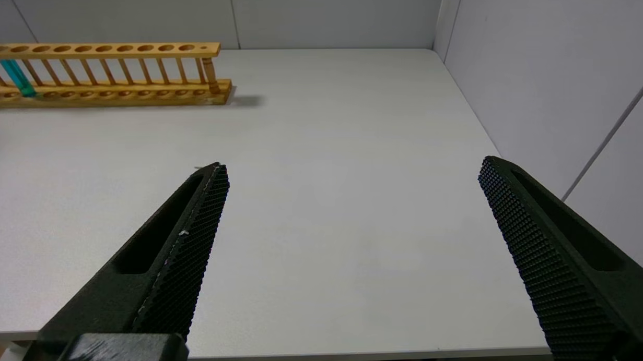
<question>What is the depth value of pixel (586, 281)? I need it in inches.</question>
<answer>2.8 inches.</answer>
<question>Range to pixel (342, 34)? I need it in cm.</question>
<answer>74.5 centimeters.</answer>
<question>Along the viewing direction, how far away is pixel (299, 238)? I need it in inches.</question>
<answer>13.4 inches.</answer>
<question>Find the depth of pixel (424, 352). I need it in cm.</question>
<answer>26.2 centimeters.</answer>
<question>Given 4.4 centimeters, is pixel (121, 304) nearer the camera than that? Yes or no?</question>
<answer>No.</answer>
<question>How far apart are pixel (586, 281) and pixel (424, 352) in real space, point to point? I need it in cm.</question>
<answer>22.2 centimeters.</answer>
